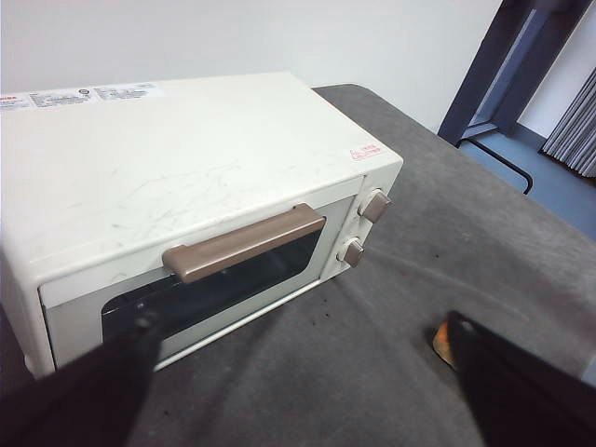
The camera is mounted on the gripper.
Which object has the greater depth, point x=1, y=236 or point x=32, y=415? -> point x=1, y=236
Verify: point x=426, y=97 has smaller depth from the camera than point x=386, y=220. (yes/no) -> No.
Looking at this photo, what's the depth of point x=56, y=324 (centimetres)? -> 27.0
